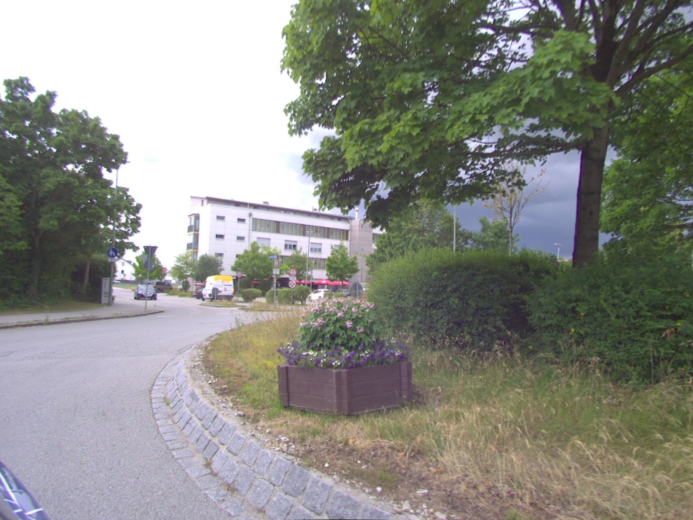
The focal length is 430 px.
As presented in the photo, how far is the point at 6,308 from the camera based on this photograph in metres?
17.6

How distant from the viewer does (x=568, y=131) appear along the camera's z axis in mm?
3861

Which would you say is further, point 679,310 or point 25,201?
point 25,201

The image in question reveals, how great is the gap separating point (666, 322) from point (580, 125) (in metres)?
2.20

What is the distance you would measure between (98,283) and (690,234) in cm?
3083

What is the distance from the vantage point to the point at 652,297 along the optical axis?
14.9 feet

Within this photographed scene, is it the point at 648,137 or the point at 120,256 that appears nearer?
the point at 648,137

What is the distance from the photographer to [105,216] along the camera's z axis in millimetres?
20275

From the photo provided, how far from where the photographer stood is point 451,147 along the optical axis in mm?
4295

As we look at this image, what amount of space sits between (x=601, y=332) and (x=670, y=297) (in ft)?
2.41

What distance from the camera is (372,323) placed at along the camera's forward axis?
8189 mm

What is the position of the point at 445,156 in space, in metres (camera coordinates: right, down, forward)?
(0.96, -0.98, 4.20)

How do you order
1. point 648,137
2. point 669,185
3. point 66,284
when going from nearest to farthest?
point 648,137, point 669,185, point 66,284

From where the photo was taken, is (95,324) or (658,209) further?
(95,324)

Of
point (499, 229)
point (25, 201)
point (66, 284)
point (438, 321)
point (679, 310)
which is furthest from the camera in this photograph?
point (499, 229)

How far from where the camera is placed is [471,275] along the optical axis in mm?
6530

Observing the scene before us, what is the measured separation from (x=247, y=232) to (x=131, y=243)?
42.9 metres

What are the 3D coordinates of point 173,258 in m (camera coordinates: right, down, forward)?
(-25.68, -0.18, 63.89)

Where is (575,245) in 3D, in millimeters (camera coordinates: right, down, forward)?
(3372, -216, 6397)

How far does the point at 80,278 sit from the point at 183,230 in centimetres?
4917

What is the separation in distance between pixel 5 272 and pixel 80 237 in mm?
3156

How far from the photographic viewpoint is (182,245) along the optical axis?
74740mm

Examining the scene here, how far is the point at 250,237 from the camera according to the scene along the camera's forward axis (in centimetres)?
6980
